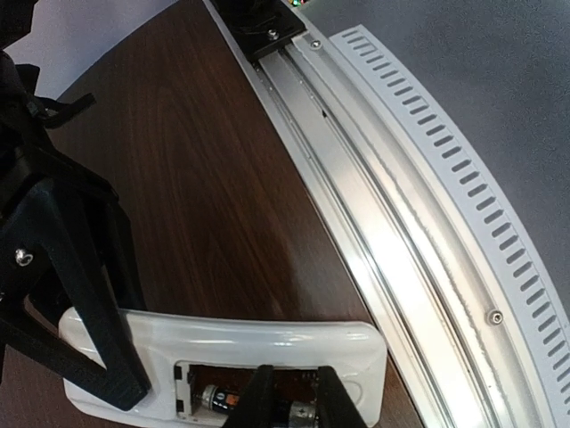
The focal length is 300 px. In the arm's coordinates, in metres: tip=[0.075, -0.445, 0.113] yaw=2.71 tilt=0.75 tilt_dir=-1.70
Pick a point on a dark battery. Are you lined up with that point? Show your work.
Dark battery: pixel (288, 414)
Where the gripper would land if lowered straight down: (297, 376)
Offset right in the image ~ -0.001 m
Offset up in the image ~ -0.012 m
Image right, in the arm's axes = (cos(yaw), sin(yaw)) = (cos(2.71), sin(2.71)) = (-0.908, 0.418)
Image up, in the arm's axes = (-sin(yaw), cos(yaw)) = (-0.418, -0.908)
Move = offset right * image right + offset up * image up = -0.001 * (-0.908, 0.418) + (-0.012) * (-0.418, -0.908) = (0.006, 0.010) m
Target = tip + move = (0.075, -0.445) + (0.006, 0.010) = (0.081, -0.435) m
Length of the move = sqrt(0.006**2 + 0.010**2) = 0.012 m
Lined up (within 0.02 m)? 0.012 < 0.02, so yes
